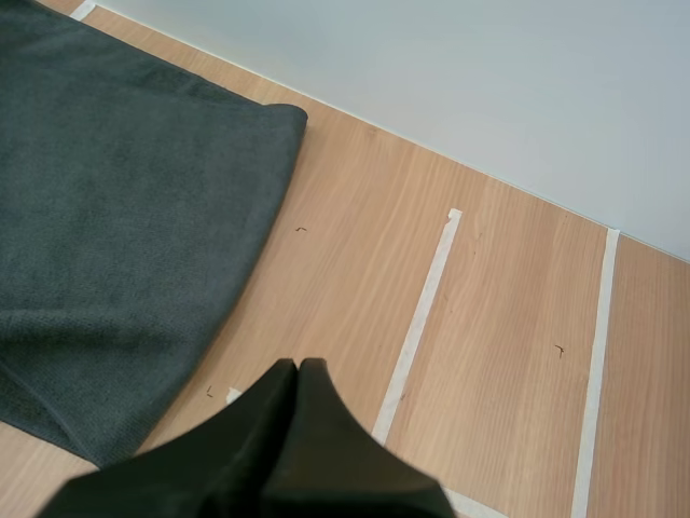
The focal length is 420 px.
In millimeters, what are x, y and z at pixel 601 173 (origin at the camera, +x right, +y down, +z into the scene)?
(233, -82, 384)

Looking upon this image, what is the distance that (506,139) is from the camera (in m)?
0.395

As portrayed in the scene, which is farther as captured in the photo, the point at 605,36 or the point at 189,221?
the point at 189,221

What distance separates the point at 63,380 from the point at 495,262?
14.48 inches

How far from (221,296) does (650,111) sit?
0.364 metres

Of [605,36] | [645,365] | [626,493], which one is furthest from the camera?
[645,365]

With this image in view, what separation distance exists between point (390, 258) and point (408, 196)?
0.071 meters

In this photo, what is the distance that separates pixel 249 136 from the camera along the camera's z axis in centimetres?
40.5

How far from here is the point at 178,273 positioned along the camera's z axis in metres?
0.342

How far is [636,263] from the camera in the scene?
0.424 metres

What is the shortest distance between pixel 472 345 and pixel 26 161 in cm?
41.9

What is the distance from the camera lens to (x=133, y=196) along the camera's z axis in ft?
1.193

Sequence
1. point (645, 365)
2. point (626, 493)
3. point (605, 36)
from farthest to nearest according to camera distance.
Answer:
point (645, 365) > point (626, 493) > point (605, 36)

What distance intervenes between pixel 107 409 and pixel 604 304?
1.418 ft

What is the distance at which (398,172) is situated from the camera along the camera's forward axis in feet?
1.391

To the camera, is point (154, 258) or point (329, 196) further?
point (329, 196)

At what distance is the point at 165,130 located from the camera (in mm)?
397

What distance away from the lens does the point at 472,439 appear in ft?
1.083

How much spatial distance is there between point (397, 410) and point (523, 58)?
0.291 m

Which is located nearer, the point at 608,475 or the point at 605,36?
the point at 605,36

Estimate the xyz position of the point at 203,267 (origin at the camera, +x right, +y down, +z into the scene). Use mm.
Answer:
(-120, 4, 348)

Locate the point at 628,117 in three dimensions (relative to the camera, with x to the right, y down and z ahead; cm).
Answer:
(22.1, -11.5, 32.9)

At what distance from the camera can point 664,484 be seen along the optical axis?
1.114 feet
